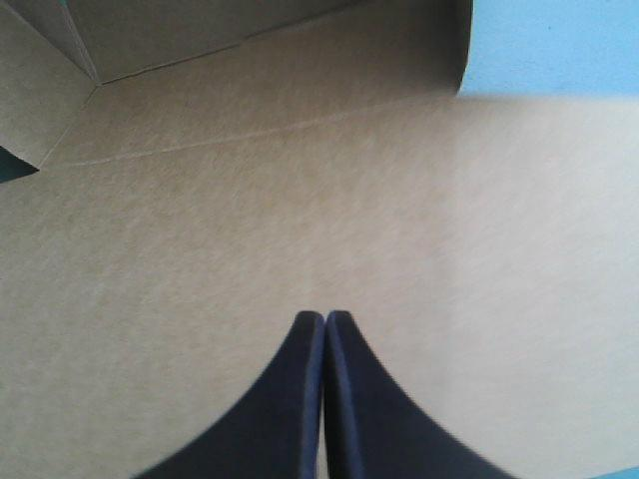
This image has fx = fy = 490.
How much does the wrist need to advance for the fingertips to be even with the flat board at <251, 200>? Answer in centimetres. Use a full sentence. Along where the gripper points, the separation between its tips and the flat board at <251, 200> is 21.1 centimetres.
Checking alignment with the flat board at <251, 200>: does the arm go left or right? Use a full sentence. Relative to the gripper, the flat board at <251, 200> is on the left.
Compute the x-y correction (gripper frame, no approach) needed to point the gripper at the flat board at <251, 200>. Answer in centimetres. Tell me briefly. The gripper should go 4.7 centimetres left and 3.4 centimetres down.
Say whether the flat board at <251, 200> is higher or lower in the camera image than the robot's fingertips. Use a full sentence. The flat board at <251, 200> is higher in the camera image.
